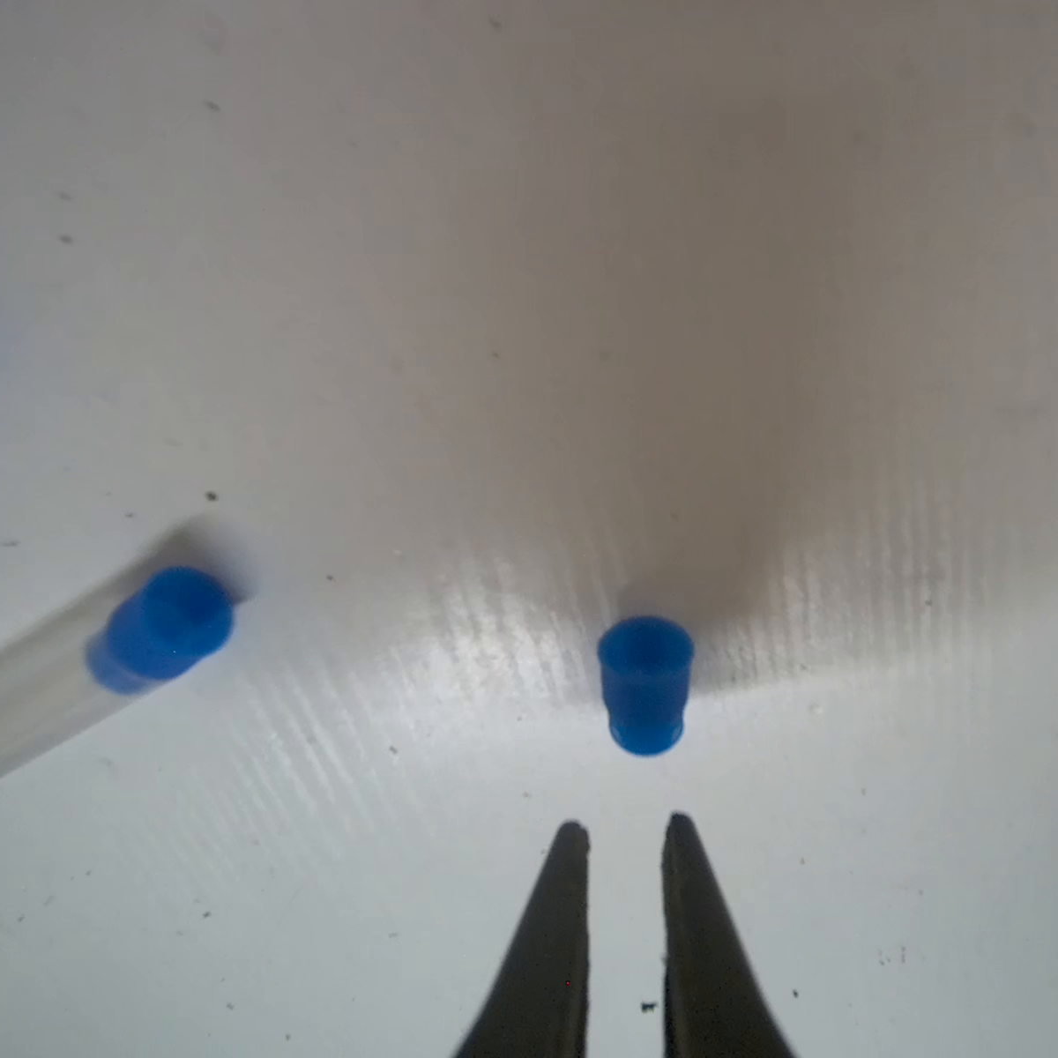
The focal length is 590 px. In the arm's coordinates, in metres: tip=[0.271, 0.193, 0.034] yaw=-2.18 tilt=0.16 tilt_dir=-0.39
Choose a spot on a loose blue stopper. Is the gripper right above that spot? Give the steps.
Loose blue stopper: at (645, 682)
Where the gripper would land: (621, 757)
Error right in the picture ~ 0.005 m
Error up in the picture ~ 0.018 m
Picture right, in the arm's axes = (cos(yaw), sin(yaw)) = (cos(-2.18), sin(-2.18)) = (-0.572, -0.820)
Picture up, in the arm's axes = (-sin(yaw), cos(yaw)) = (0.820, -0.572)
Move = error right * picture right + error up * picture up = 0.005 * (-0.572, -0.820) + 0.018 * (0.820, -0.572) = (0.012, -0.014) m
New position = tip + move = (0.271, 0.193) + (0.012, -0.014) = (0.283, 0.179) m
Distance to move = sqrt(0.012**2 + (-0.014)**2) = 0.018 m
Lined up (within 0.02 m)? 0.018 < 0.02, so yes
